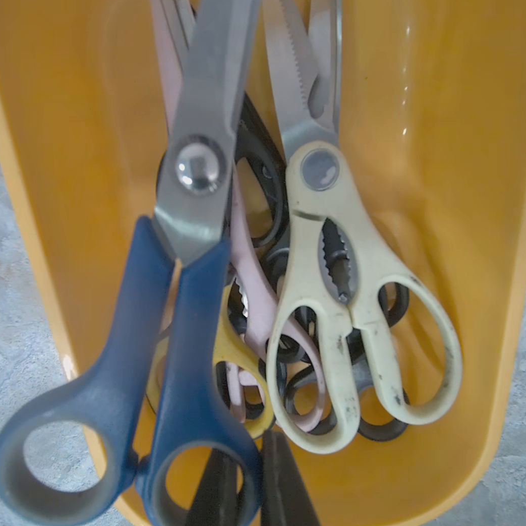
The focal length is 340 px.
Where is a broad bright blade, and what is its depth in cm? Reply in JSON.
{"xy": [294, 68], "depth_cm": 13.4}
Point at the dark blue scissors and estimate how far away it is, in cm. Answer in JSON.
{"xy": [86, 398], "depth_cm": 9.7}
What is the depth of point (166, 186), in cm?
9.4
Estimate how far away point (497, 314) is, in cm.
12.4
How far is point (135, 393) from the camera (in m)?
0.098
